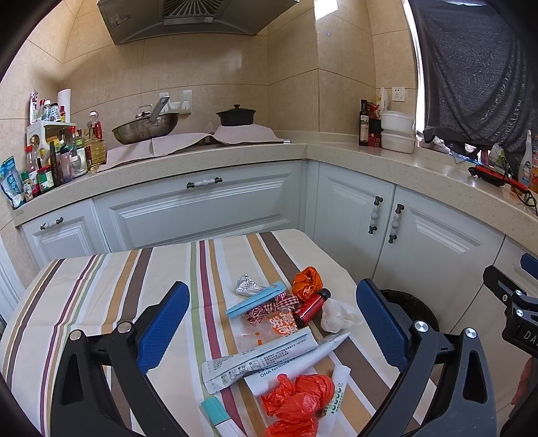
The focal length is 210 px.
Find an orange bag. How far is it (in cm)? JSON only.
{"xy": [306, 279], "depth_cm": 28.8}
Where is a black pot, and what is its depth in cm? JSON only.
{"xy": [236, 116], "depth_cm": 83.1}
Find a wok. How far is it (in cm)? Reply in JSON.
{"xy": [146, 129], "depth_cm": 61.7}
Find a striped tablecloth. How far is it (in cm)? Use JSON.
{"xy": [100, 296], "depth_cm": 26.5}
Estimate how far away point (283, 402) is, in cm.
12.6
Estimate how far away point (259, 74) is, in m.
1.03
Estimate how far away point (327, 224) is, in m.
0.79
